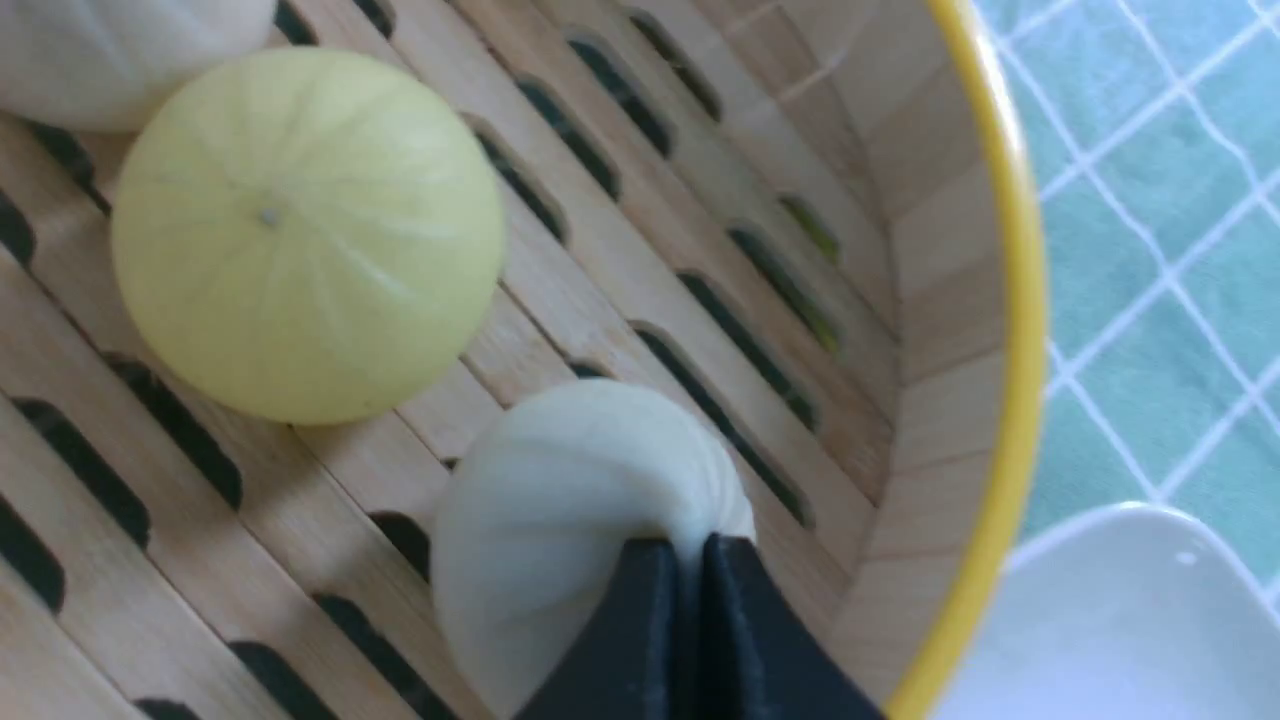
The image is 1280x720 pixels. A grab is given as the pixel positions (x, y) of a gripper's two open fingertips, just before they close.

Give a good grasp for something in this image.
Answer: [[46, 296], [558, 247]]

